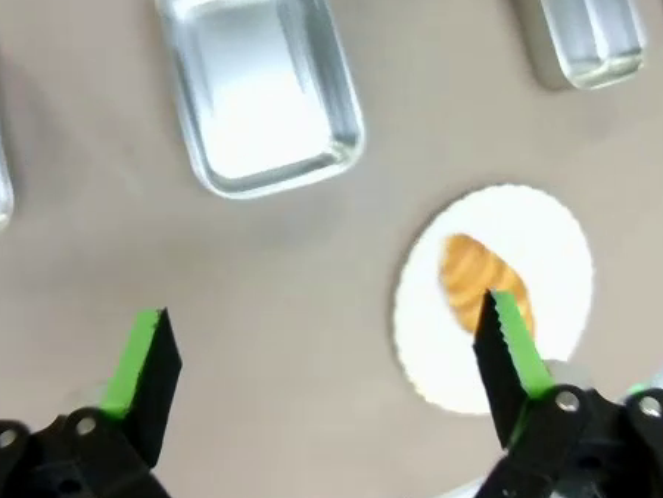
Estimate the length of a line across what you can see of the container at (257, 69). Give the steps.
True size ≈ 13.7 cm
Edge pixels: (173, 88), (342, 50)
Size in the image = √((342 − 173)² + (88 − 50)²) = 173 px
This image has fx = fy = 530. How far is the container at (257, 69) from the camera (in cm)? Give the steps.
Distance from the camera = focal length × true size ÷ size in the image = 530 × 13.7 ÷ 173 = 42.0 cm
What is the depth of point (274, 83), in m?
0.443
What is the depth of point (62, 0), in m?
0.407
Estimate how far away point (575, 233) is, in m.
0.496
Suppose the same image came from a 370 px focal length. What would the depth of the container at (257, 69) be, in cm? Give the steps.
Distance from the camera = focal length × true size ÷ size in the image = 370 × 13.7 ÷ 173 = 29.3 cm
